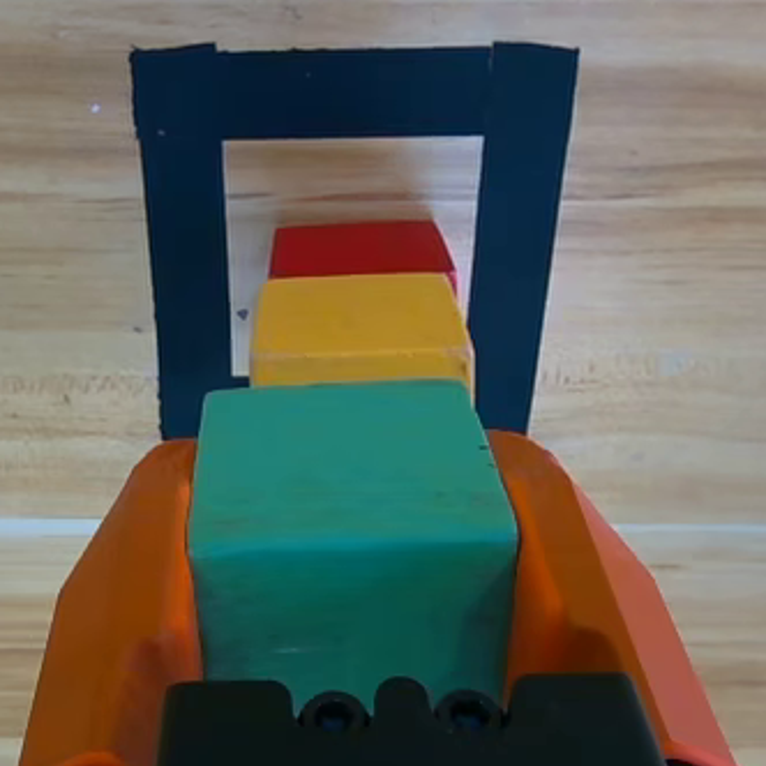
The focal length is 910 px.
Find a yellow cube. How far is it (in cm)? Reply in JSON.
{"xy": [344, 326], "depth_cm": 16.2}
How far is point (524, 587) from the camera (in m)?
0.111
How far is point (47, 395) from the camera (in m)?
0.251
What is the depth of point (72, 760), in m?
0.086
